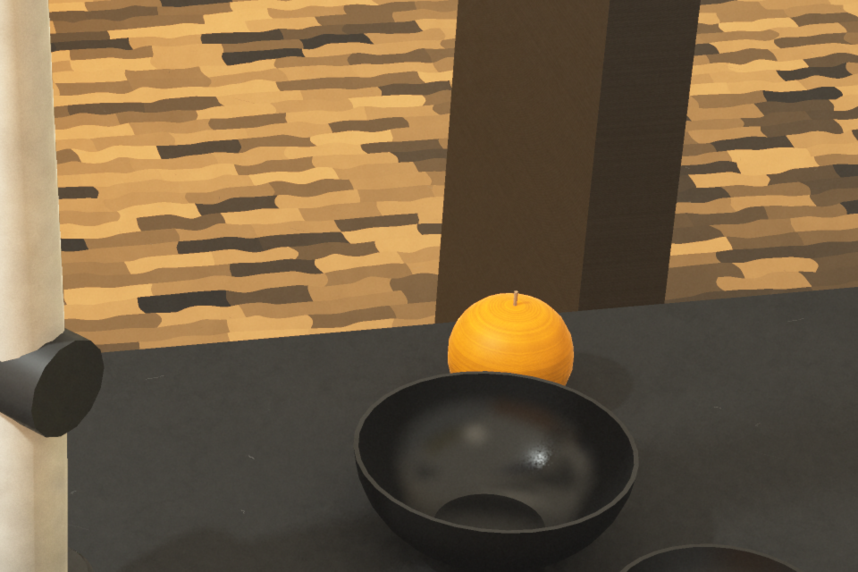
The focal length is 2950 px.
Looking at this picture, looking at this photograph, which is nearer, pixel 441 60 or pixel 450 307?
pixel 450 307

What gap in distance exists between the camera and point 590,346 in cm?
203.6

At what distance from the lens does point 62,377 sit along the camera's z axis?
5.318 feet

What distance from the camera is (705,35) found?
13.472 ft

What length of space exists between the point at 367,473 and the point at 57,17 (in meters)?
2.351

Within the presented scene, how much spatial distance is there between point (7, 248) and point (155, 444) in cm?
35.2

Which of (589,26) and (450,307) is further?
(450,307)

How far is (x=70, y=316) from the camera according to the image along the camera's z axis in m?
3.376

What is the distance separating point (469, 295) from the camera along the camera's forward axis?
317.2 centimetres

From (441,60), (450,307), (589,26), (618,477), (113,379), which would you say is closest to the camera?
(618,477)

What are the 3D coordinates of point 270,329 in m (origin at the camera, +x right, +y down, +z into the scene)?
(-0.182, 0.050, 3.379)

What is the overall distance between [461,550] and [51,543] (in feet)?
0.800

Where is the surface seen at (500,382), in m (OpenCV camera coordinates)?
(0.046, 0.061, 1.884)

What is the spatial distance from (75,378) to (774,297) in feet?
2.137

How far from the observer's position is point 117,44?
13.034 ft

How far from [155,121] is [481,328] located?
6.323ft

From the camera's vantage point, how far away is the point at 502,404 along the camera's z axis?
74.32 inches

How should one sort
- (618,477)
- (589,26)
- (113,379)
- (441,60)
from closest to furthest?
(618,477)
(113,379)
(589,26)
(441,60)

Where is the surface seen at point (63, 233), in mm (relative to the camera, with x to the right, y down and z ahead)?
(-438, -63, 3535)

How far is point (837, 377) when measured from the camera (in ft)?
6.629

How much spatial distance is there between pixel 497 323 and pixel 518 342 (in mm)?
20

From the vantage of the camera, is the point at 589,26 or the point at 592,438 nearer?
the point at 592,438

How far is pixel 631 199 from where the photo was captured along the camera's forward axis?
2745mm
